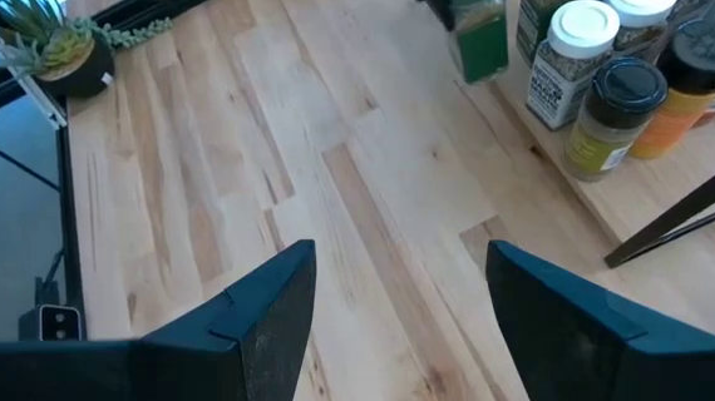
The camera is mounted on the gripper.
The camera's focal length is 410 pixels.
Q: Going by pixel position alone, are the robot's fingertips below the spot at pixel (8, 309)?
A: No.
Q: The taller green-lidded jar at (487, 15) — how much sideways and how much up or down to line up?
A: 84 mm right and 70 mm up in the end effector's frame.
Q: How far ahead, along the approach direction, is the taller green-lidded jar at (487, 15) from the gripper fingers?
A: Around 246 mm forward.
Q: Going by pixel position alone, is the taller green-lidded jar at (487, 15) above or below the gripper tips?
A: The taller green-lidded jar at (487, 15) appears above the gripper tips in the frame.
